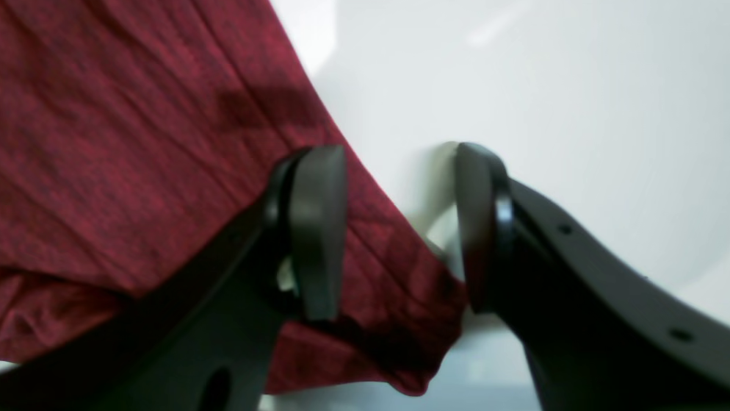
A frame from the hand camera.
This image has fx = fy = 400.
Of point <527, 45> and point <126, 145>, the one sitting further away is point <126, 145>.
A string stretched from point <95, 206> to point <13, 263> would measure 35 mm.
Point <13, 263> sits 149 mm from the camera.
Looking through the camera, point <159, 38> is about 116 mm away.
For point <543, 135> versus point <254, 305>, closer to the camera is point <254, 305>.
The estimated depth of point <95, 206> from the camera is 145 mm.
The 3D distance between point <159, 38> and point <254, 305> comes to 83 mm.
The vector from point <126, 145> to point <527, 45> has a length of 127 mm.
